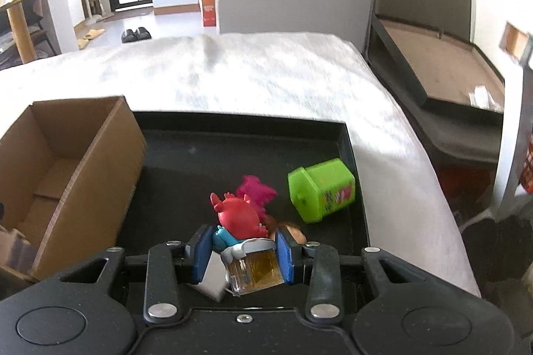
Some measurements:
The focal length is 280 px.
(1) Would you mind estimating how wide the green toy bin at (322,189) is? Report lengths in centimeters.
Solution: 6.5 cm
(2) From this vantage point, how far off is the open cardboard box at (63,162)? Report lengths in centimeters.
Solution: 30.5 cm
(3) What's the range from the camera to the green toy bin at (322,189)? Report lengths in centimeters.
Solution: 23.1 cm
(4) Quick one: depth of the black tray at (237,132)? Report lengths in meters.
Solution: 0.344 m
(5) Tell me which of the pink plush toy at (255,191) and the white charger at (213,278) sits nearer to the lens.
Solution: the white charger
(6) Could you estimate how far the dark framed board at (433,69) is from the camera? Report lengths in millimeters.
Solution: 502 mm
